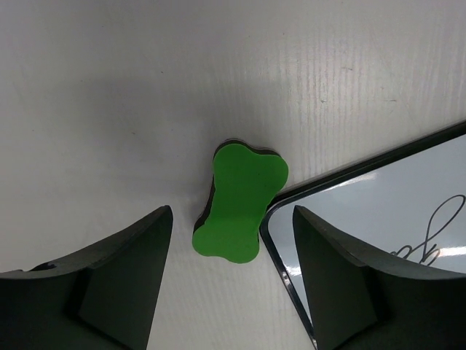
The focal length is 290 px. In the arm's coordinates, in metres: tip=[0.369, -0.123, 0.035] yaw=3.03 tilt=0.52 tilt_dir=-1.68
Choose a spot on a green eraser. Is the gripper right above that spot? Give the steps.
Green eraser: pixel (250, 175)
Spot straight below the gripper: (231, 202)
Offset right in the picture ≈ 0.010 m
Offset up in the picture ≈ 0.016 m
Picture right, in the arm's axes = (cos(yaw), sin(yaw)) = (cos(3.03), sin(3.03)) = (-0.994, 0.111)
Picture up, in the arm's axes = (-sin(yaw), cos(yaw)) = (-0.111, -0.994)
Move = offset right · picture right + offset up · picture up = 0.010 · (-0.994, 0.111) + 0.016 · (-0.111, -0.994) = (-0.012, -0.015) m
Target = tip + move = (0.369, -0.123) + (-0.012, -0.015) = (0.357, -0.138) m
Length of the move = √((-0.012)² + (-0.015)²) = 0.019 m
Lined up (within 0.02 m)? 0.019 < 0.02, so yes
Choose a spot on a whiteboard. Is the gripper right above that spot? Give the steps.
Whiteboard: pixel (403, 207)
Spot straight below the gripper: (231, 202)
Offset right in the picture ≈ 0.106 m
Offset up in the picture ≈ -0.009 m
Picture right, in the arm's axes = (cos(yaw), sin(yaw)) = (cos(3.03), sin(3.03)) = (-0.994, 0.111)
Picture up, in the arm's axes = (-sin(yaw), cos(yaw)) = (-0.111, -0.994)
Move = offset right · picture right + offset up · picture up = 0.106 · (-0.994, 0.111) + (-0.009) · (-0.111, -0.994) = (-0.104, 0.021) m
Target = tip + move = (0.369, -0.123) + (-0.104, 0.021) = (0.265, -0.102) m
Length of the move = √((-0.104)² + 0.021²) = 0.106 m
Lined up (within 0.02 m)? 0.106 ≥ 0.02, so no
